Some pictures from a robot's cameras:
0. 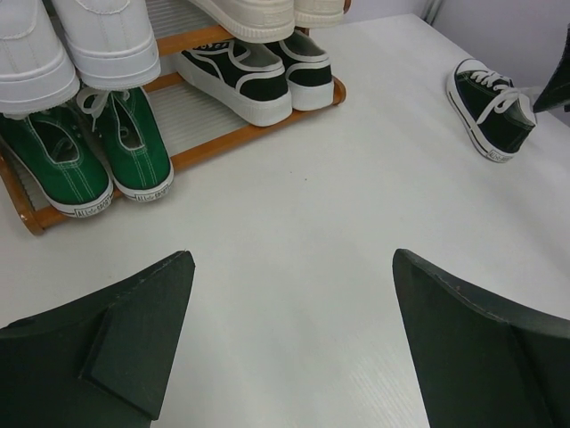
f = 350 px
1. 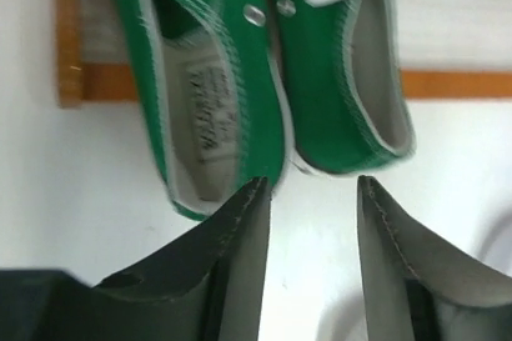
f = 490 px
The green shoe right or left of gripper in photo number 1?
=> right
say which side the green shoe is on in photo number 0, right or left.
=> left
